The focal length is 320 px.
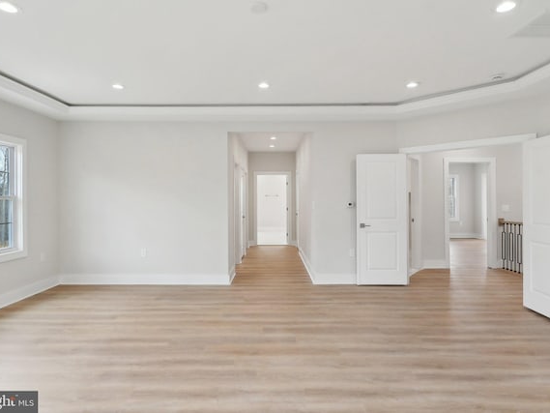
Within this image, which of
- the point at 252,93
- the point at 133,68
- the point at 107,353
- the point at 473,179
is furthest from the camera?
the point at 473,179

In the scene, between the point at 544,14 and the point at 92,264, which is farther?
the point at 92,264

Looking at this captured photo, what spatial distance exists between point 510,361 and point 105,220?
5258 mm

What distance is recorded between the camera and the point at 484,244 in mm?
9417

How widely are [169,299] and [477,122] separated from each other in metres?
4.76

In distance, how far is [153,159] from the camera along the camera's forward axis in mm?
4986

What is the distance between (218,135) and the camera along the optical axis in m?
4.98

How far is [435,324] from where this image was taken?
3327mm

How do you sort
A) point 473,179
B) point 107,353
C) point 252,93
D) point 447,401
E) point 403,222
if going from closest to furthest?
point 447,401
point 107,353
point 252,93
point 403,222
point 473,179

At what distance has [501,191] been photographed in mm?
6202

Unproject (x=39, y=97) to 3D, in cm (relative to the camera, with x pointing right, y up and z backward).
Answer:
(-298, 138, -408)

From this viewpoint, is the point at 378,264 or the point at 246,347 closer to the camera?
the point at 246,347

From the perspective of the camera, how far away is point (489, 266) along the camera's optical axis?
20.2 feet

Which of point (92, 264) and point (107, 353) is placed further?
point (92, 264)

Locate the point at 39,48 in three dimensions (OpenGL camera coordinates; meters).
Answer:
(-2.16, 1.44, -2.95)

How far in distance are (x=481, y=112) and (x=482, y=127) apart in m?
0.19

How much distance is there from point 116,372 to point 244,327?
48.4 inches

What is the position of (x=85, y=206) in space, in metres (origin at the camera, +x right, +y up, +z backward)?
(-2.95, 0.00, -5.00)

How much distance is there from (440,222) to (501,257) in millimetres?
1374

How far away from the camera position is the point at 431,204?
6202mm

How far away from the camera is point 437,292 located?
449 centimetres

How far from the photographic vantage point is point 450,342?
2877 millimetres

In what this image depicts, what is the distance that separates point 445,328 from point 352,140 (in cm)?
293
